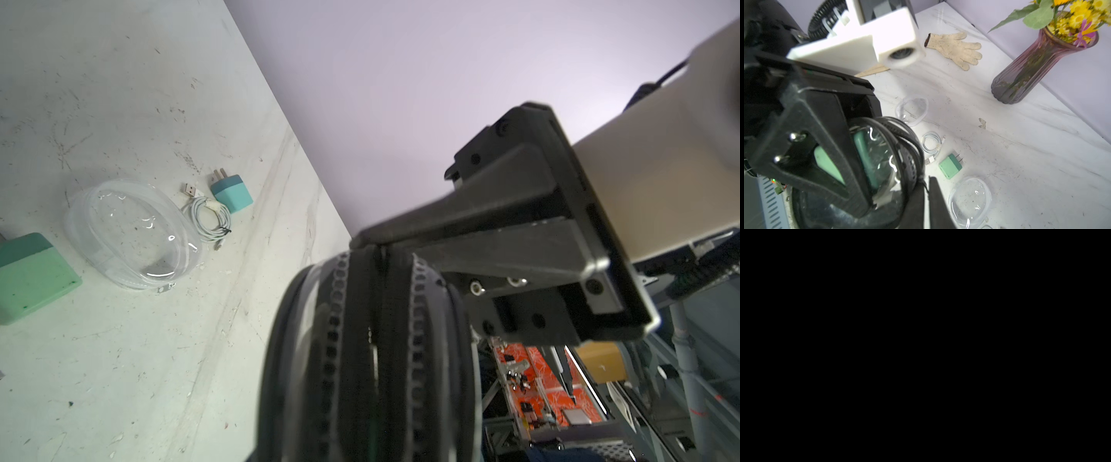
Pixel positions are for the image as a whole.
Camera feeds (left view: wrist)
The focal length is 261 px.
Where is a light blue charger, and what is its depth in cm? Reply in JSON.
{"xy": [232, 193], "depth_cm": 37.3}
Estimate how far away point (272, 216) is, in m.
0.471
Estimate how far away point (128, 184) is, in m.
0.257
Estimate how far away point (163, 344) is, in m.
0.257
